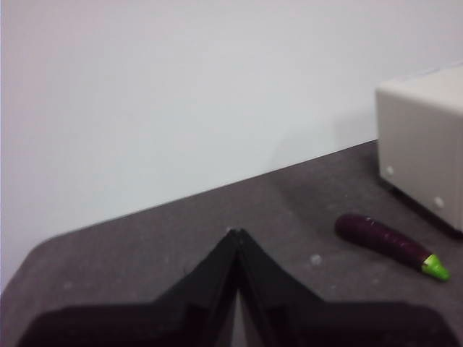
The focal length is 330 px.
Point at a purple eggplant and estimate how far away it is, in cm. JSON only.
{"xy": [386, 243], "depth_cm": 45.3}
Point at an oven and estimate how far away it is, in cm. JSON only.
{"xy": [422, 144], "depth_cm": 46.2}
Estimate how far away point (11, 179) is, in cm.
69.7
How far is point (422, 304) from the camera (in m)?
0.381
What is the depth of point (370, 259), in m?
0.469
